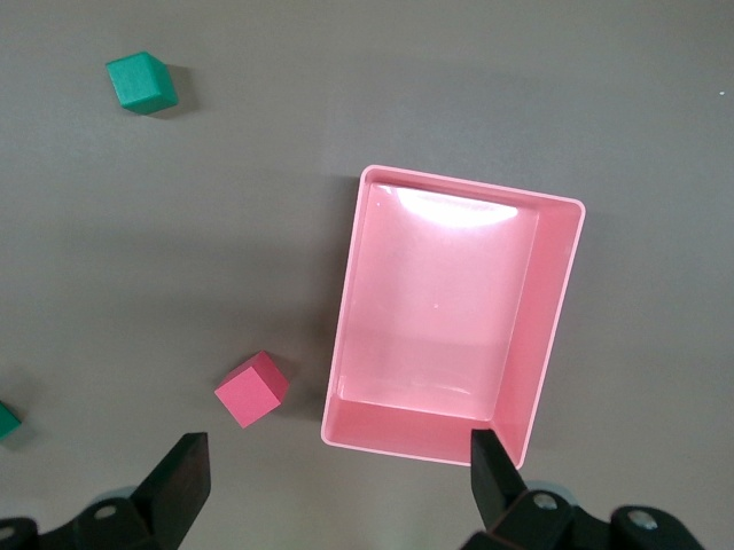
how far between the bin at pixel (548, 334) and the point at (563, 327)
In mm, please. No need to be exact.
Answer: 110
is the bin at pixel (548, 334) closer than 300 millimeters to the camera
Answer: No.
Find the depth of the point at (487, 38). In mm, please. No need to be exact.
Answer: 528
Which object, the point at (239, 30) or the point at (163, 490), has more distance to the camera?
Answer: point at (239, 30)
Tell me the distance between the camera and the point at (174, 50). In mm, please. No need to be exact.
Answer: 532
